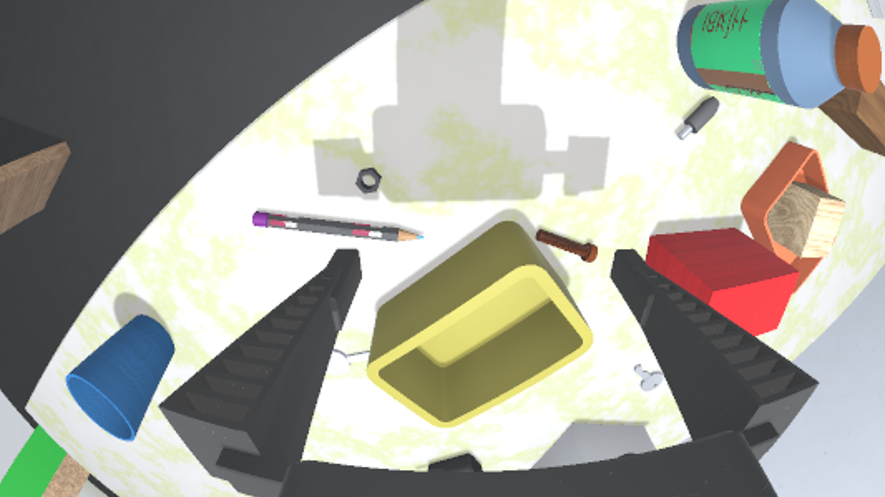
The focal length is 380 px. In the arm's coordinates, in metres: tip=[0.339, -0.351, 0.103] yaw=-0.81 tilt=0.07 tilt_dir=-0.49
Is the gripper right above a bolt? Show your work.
Bolt: at (570, 245)
Where the gripper would land: (471, 203)
Gap right in the image ≈ 0.062 m
Gap up in the image ≈ -0.025 m
Image right, in the arm's axes = (cos(yaw), sin(yaw)) = (cos(-0.81), sin(-0.81)) = (0.689, -0.724)
Image up, in the arm's axes = (-sin(yaw), cos(yaw)) = (0.724, 0.689)
Move = gap right × image right + gap up × image up = 0.062 × (0.689, -0.724) + (-0.025) × (0.724, 0.689) = (0.025, -0.062) m
Goal = tip + move = (0.339, -0.351) + (0.025, -0.062) = (0.364, -0.413) m
Length of the move = √(0.025² + (-0.062)²) = 0.067 m
Lined up (within 0.02 m)? 0.067 ≥ 0.02, so no
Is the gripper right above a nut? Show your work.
Nut: at (366, 186)
Where the gripper would land: (471, 203)
Gap right in the image ≈ -0.061 m
Gap up in the image ≈ 0.013 m
Image right, in the arm's axes = (cos(yaw), sin(yaw)) = (cos(-0.81), sin(-0.81)) = (0.689, -0.724)
Image up, in the arm's axes = (-sin(yaw), cos(yaw)) = (0.724, 0.689)
Move = gap right × image right + gap up × image up = -0.061 × (0.689, -0.724) + 0.013 × (0.724, 0.689) = (-0.033, 0.053) m
Goal = tip + move = (0.339, -0.351) + (-0.033, 0.053) = (0.306, -0.298) m
Length of the move = √((-0.033)² + 0.053²) = 0.062 m
Lined up (within 0.02 m)? 0.062 ≥ 0.02, so no
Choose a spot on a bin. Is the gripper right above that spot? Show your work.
Bin: at (484, 339)
Where the gripper would land: (471, 203)
Gap right in the image ≈ 0.012 m
Gap up in the image ≈ -0.102 m
Image right, in the arm's axes = (cos(yaw), sin(yaw)) = (cos(-0.81), sin(-0.81)) = (0.689, -0.724)
Image up, in the arm's axes = (-sin(yaw), cos(yaw)) = (0.724, 0.689)
Move = gap right × image right + gap up × image up = 0.012 × (0.689, -0.724) + (-0.102) × (0.724, 0.689) = (-0.066, -0.079) m
Goal = tip + move = (0.339, -0.351) + (-0.066, -0.079) = (0.273, -0.430) m
Length of the move = √((-0.066)² + (-0.079)²) = 0.103 m
Lined up (within 0.02 m)? 0.103 ≥ 0.02, so no
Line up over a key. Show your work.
Key: at (344, 361)
Where the gripper would land: (471, 203)
Gap right in the image ≈ -0.092 m
Gap up in the image ≈ -0.123 m
Image right, in the arm's axes = (cos(yaw), sin(yaw)) = (cos(-0.81), sin(-0.81)) = (0.689, -0.724)
Image up, in the arm's axes = (-sin(yaw), cos(yaw)) = (0.724, 0.689)
Move = gap right × image right + gap up × image up = -0.092 × (0.689, -0.724) + (-0.123) × (0.724, 0.689) = (-0.152, -0.018) m
Goal = tip + move = (0.339, -0.351) + (-0.152, -0.018) = (0.187, -0.369) m
Length of the move = √((-0.152)² + (-0.018)²) = 0.153 m
Lined up to begin with (within 0.02 m)? 0.153 ≥ 0.02, so no
